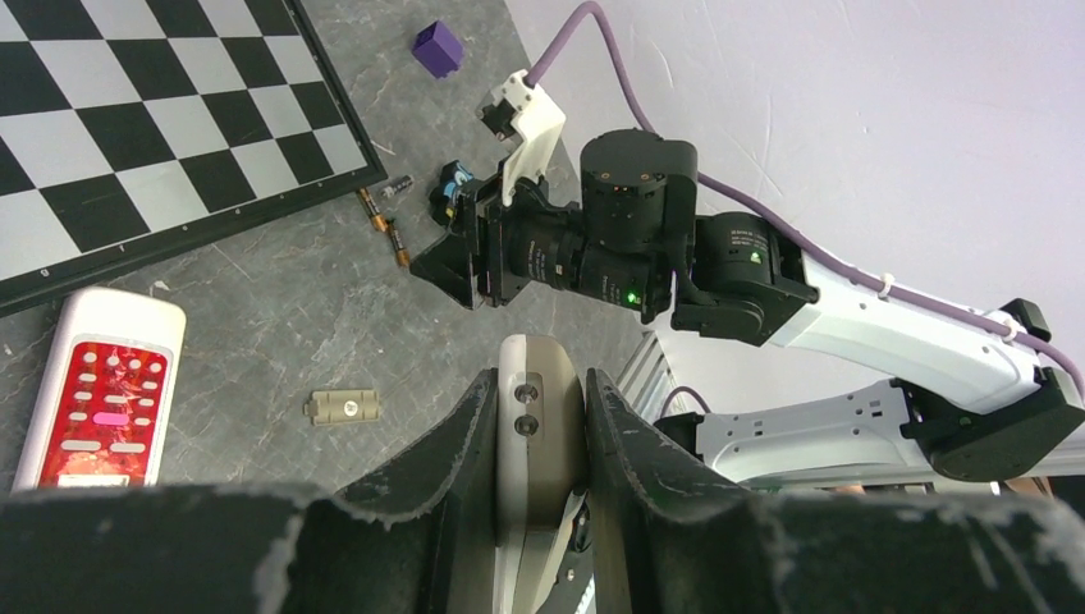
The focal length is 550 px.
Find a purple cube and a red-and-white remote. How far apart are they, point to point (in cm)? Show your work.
Purple cube: pixel (439, 50), depth: about 55.5 cm
Red-and-white remote: pixel (96, 435), depth: about 26.8 cm
Offset across the image: about 34.1 cm
Depth offset = 55.5 - 26.8 = 28.7 cm
Distance = sqrt(offset across the image^2 + depth offset^2) = sqrt(34.1^2 + 28.7^2) = 44.6 cm
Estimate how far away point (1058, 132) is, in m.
0.602
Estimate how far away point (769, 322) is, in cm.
36.2
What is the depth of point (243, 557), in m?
0.031
